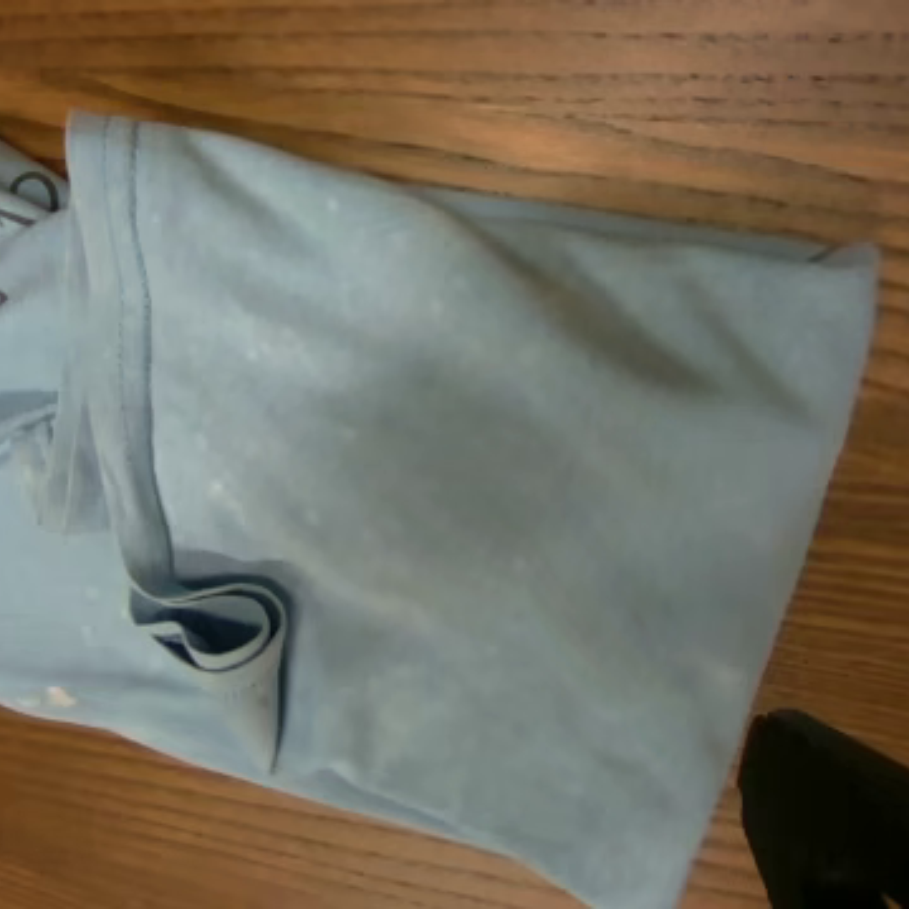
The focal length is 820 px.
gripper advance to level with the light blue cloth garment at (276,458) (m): 0.132
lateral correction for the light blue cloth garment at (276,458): left
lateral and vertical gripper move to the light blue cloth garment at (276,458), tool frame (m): left: 0.023, then down: 0.024
